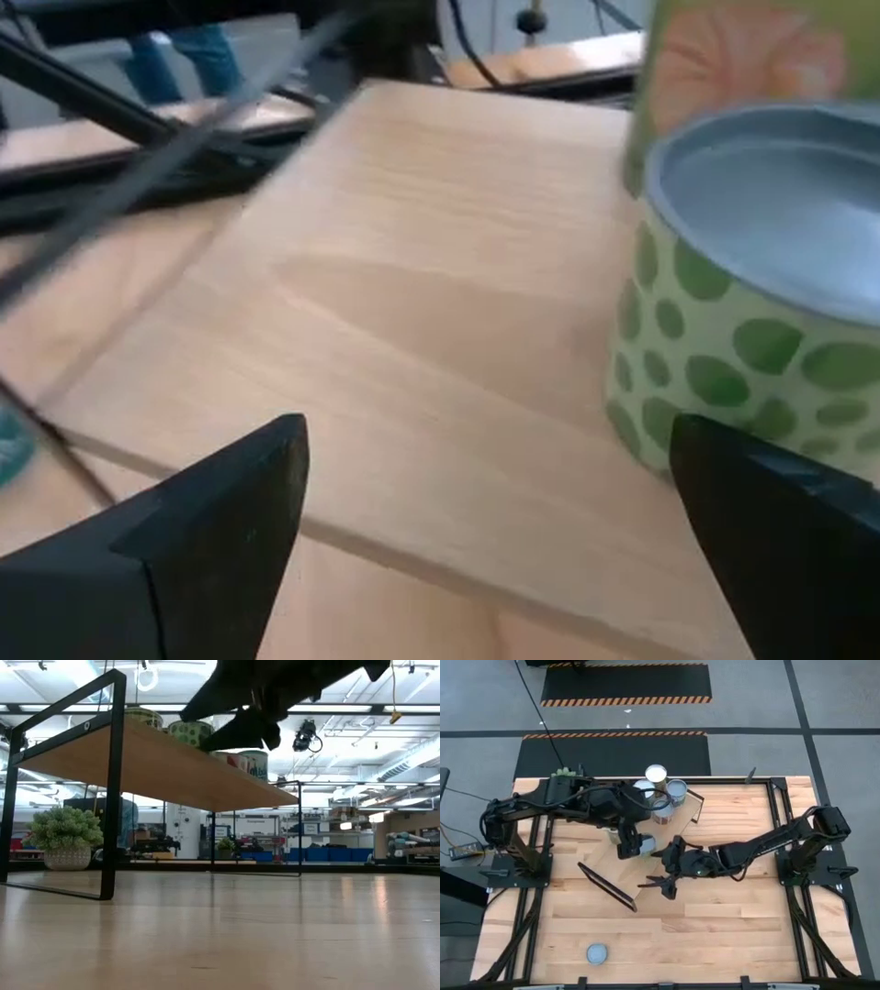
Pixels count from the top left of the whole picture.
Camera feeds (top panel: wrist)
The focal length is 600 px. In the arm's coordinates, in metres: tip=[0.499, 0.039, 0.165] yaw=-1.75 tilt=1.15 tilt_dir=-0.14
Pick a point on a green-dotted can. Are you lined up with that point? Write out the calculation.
Green-dotted can: at (814, 301)
Where the gripper would land if lowered straight down: (501, 501)
Gap right in the image ≈ 0.044 m
Gap up in the image ≈ -0.002 m
Image right, in the arm's axes = (cos(yaw), sin(yaw)) = (cos(-1.75), sin(-1.75)) = (-0.178, -0.984)
Image up, in the arm's axes = (-sin(yaw), cos(yaw)) = (0.984, -0.178)
Move = gap right × image right + gap up × image up = 0.044 × (-0.178, -0.984) + (-0.002) × (0.984, -0.178) = (-0.010, -0.043) m
Target = tip + move = (0.499, 0.039) + (-0.010, -0.043) = (0.489, -0.004) m
Distance to move = √((-0.010)² + (-0.043)²) = 0.044 m
Lined up (within 0.02 m)? 0.044 ≥ 0.02, so no
